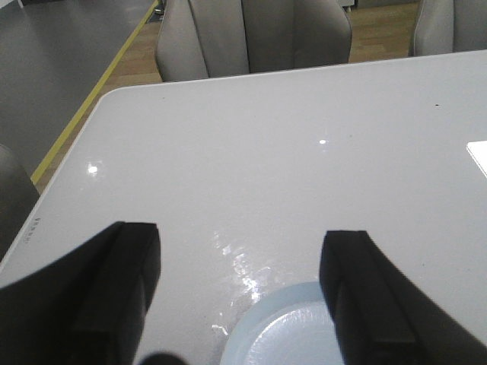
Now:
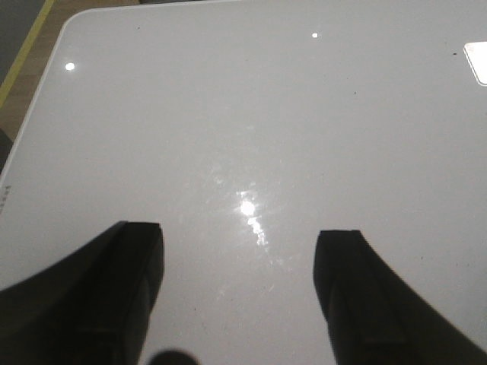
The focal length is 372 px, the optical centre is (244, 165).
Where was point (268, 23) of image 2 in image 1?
[273, 90]
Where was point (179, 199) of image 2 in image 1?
[191, 223]
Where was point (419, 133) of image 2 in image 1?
[411, 164]
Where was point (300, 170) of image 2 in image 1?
[303, 196]
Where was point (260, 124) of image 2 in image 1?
[266, 162]
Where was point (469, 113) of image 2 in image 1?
[456, 148]
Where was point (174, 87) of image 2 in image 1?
[191, 138]
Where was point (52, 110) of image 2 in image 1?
[83, 159]
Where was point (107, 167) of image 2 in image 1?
[128, 200]
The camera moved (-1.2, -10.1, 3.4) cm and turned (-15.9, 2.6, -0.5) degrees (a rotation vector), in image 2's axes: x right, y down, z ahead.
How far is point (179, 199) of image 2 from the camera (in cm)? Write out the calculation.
In image 1: (191, 223)
Lens distortion: small
Corrected for the turn = (191, 223) rotated by (15.9, -2.6, 0.5) degrees = (174, 119)
Disparity in y = 119 - 199 = -80 px
Pixels from centre = 119 - 165 = -46 px
Depth = (focal length · move down - pixels from centre · move ahead) / disparity = (372 · (-10.1) - (-46) · 3.4) / (-80) = (-3757.2 - (-156.4)) / (-80) = -3600.8 / (-80) = 45.0 cm
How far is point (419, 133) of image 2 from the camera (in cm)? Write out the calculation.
In image 1: (411, 164)
Lens distortion: small
Corrected for the turn = (411, 164) rotated by (15.9, -2.6, 0.5) degrees = (398, 60)
Disparity in y = 60 - 133 = -73 px
Pixels from centre = 60 - 165 = -105 px
Depth = (focal length · move down - pixels from centre · move ahead) / disparity = (372 · (-10.1) - (-105) · 3.4) / (-73) = (-3757.2 - (-357)) / (-73) = -3400.2 / (-73) = 46.6 cm
